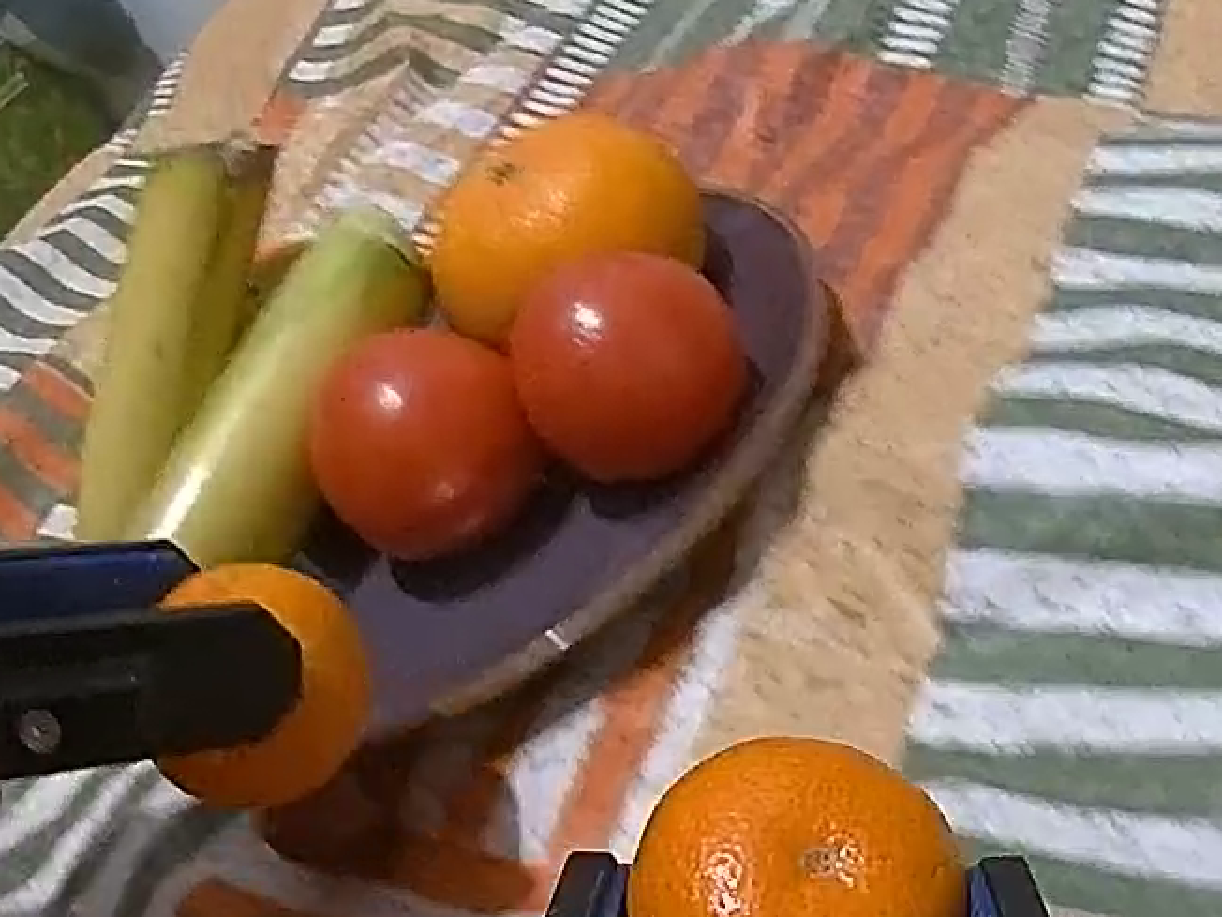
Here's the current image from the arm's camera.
Is the big red tomato at (626, 347) narrow enough for fingers limited to a 9.2 cm opening? (Y/N) -> Y
Down or up: in the picture, where is the big red tomato at (626, 347) compared with the round dark purple plate at (460, 627)? -> Up
